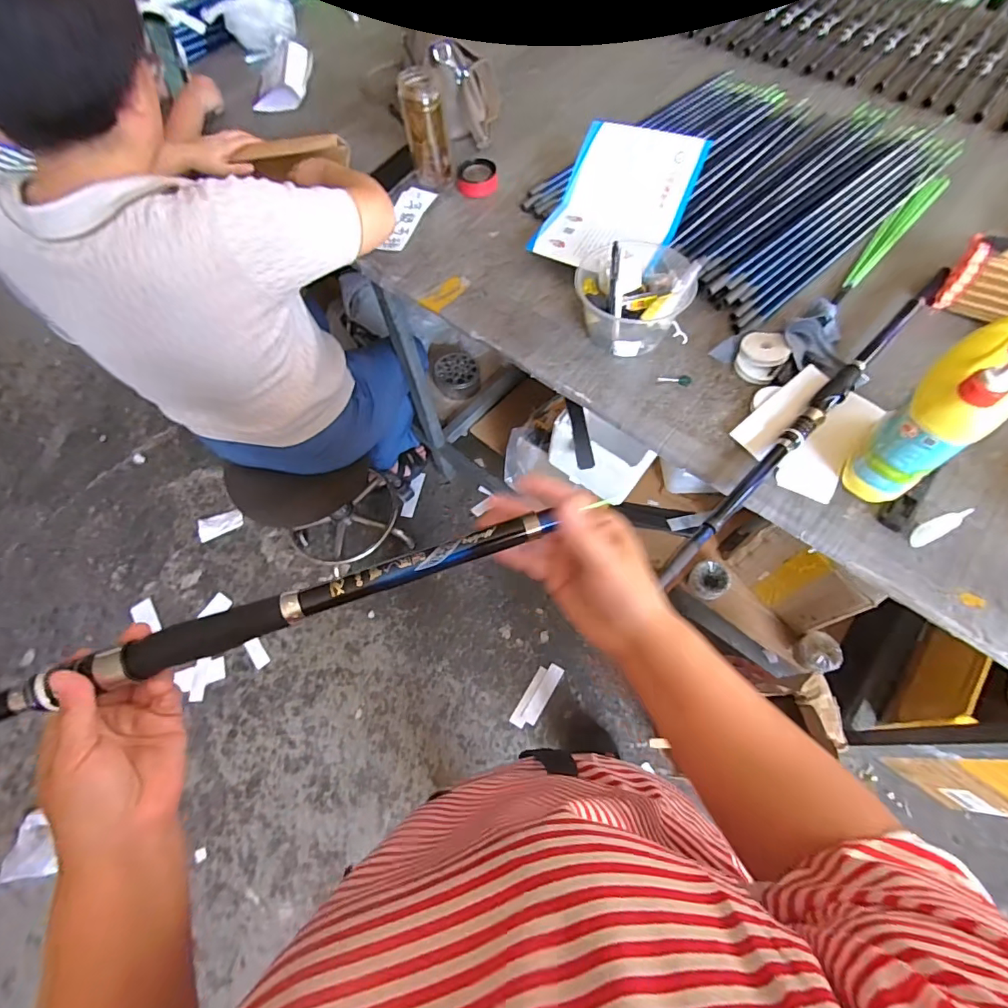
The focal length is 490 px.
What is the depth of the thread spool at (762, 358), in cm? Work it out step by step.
Opposite edges: (734, 357), (790, 357)
True size ≈ 8.0 cm
Size in the image = 790 − 734 = 56 px
Distance from the camera = focal length × true size ÷ size in the image = 490 × 8.0 ÷ 56 = 70.0 cm
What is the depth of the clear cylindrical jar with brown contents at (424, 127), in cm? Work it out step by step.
Opposite edges: (414, 66), (435, 188)
True size ≈ 22.7 cm
Size in the image = √((435 − 414)² + (188 − 66)²) = 124 px
Distance from the camera = focal length × true size ÷ size in the image = 490 × 22.7 ÷ 124 = 89.7 cm
